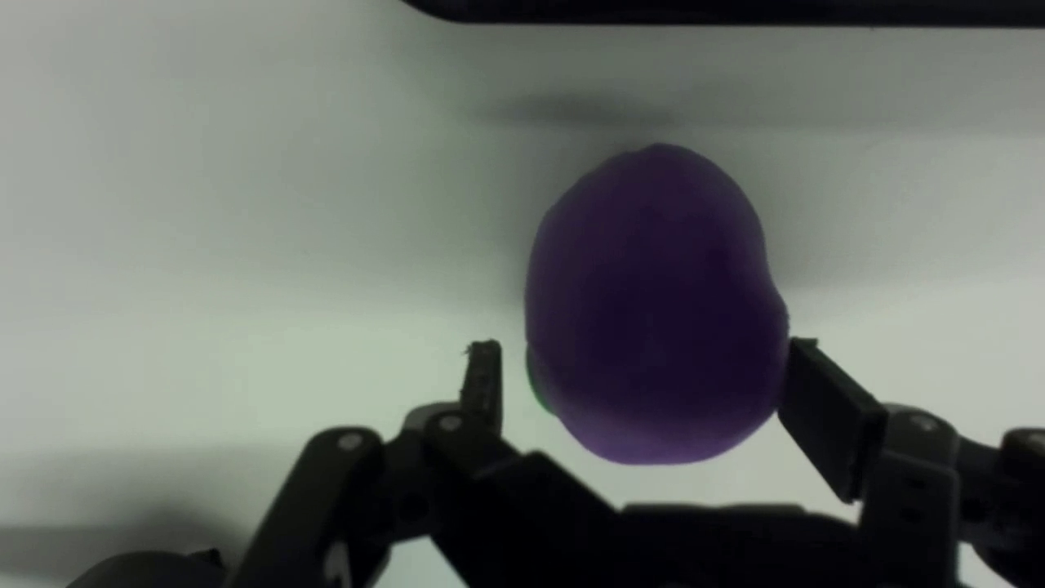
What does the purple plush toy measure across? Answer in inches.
2.2
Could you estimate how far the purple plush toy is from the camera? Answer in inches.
4.9
